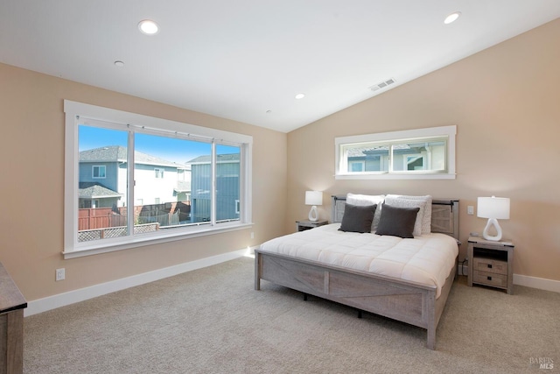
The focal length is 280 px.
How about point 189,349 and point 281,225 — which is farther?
point 281,225

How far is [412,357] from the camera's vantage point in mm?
2080

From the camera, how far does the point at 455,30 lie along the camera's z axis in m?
3.18

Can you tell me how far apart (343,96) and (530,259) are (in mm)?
3388

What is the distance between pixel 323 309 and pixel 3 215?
3.22 meters

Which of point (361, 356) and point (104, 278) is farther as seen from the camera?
point (104, 278)

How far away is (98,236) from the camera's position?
3.36m

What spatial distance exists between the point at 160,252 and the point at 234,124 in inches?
92.5

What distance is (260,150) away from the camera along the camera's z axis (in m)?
5.24

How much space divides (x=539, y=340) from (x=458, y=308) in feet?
2.17

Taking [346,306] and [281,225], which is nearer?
[346,306]

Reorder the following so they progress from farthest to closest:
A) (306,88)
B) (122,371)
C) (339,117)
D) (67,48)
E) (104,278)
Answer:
(339,117) → (306,88) → (104,278) → (67,48) → (122,371)

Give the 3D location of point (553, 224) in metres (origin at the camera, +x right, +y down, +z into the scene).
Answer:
(3.37, 0.46, 3.42)

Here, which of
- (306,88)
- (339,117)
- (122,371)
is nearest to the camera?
(122,371)

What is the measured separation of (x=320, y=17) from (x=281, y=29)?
39 cm

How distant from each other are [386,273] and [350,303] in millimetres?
486

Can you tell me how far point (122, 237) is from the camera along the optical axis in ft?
11.6

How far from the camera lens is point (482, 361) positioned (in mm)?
2027

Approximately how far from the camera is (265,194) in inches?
211

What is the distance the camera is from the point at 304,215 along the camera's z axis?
5.61 m

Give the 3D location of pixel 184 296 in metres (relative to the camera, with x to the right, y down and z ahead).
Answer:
(-1.10, 1.26, 3.18)

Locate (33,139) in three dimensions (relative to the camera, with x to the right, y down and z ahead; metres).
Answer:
(-2.45, -0.47, 2.76)

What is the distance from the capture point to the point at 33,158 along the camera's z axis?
2764mm
